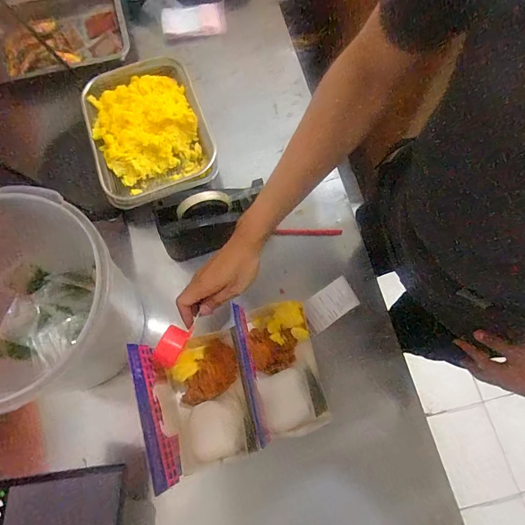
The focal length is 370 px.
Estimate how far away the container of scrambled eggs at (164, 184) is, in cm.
71.7
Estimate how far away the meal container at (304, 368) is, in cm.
59.0
